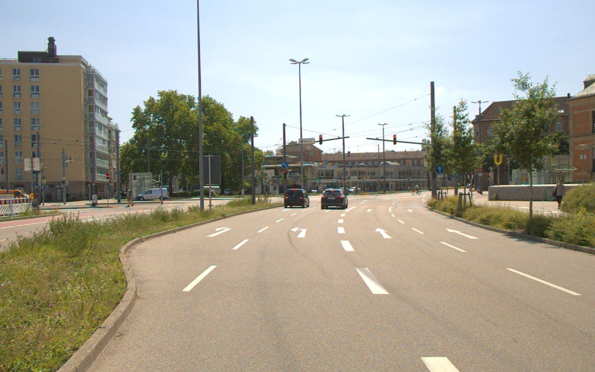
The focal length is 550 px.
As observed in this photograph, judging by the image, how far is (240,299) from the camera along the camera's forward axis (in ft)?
25.7

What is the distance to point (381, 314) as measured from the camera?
22.9 ft

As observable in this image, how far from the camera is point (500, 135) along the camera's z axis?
20496mm

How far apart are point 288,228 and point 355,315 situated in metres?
15.6

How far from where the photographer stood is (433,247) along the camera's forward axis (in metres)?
15.2

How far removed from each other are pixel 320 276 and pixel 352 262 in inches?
80.8

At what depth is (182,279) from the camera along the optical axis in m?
9.64

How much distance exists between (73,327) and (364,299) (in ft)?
13.1

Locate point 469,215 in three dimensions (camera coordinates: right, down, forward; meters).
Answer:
(8.30, 1.34, 26.55)

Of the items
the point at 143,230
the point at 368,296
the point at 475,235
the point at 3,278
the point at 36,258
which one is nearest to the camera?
the point at 368,296

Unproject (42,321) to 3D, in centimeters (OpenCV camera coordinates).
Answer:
(-271, 137, 590)

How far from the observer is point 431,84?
51.2 meters

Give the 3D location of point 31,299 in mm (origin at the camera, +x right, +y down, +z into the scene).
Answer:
(-3466, 1404, 7243)

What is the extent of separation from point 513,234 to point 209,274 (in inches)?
528

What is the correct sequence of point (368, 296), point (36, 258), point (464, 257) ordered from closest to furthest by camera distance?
point (368, 296) < point (36, 258) < point (464, 257)

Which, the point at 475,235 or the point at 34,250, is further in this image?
the point at 475,235

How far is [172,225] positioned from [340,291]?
15.2 metres

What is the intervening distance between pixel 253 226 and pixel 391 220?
8.29 m

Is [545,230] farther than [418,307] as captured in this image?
Yes

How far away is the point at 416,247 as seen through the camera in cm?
1547

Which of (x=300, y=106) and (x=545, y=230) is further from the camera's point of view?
(x=300, y=106)

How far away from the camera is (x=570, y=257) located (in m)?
13.0

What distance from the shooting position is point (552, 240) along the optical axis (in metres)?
16.1
